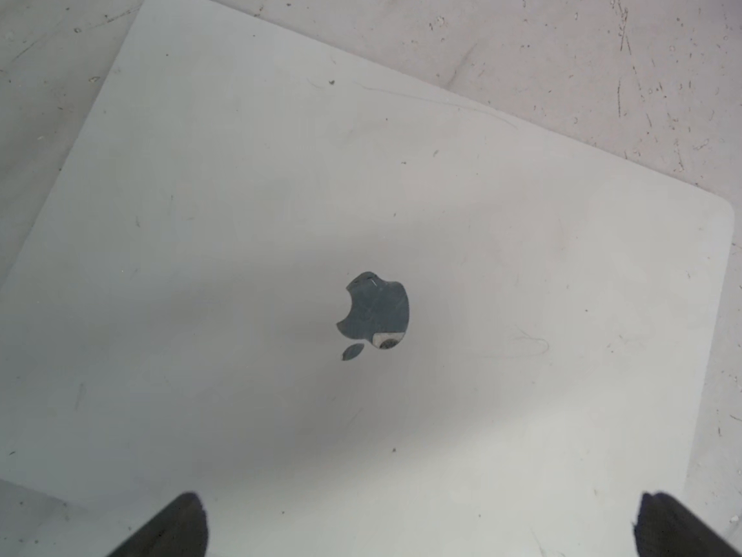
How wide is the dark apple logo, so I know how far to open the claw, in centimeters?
2.6 centimeters
